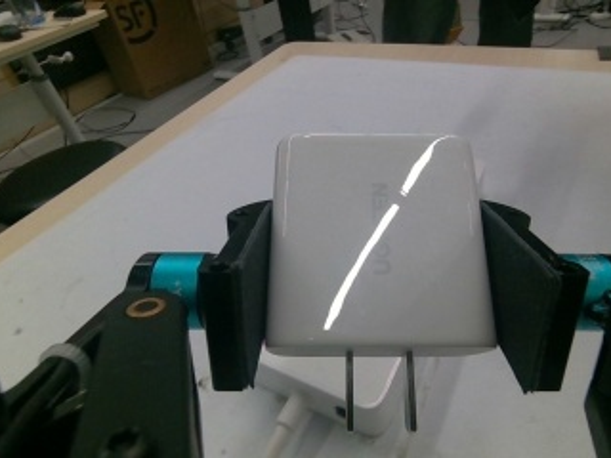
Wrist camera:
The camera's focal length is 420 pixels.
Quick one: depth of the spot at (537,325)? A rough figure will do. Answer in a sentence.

Measured from the camera, the spot at (537,325) is 3 in away.

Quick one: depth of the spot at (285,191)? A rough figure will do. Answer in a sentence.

Measured from the camera, the spot at (285,191) is 4 in away.

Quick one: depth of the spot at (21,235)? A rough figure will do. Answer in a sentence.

Measured from the camera, the spot at (21,235) is 16 in away.

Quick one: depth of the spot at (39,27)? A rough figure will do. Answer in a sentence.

Measured from the camera, the spot at (39,27) is 52 in away.

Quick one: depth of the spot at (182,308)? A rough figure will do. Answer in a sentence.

Measured from the camera, the spot at (182,308) is 3 in away.

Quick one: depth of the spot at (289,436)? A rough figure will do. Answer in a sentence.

Measured from the camera, the spot at (289,436) is 8 in away.

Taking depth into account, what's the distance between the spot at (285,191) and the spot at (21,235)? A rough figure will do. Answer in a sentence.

The vector from the spot at (285,191) to the spot at (21,235) has a length of 16 in.

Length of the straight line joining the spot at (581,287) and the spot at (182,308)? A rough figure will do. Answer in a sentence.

The 3D distance between the spot at (581,287) and the spot at (182,308) comes to 3 in.

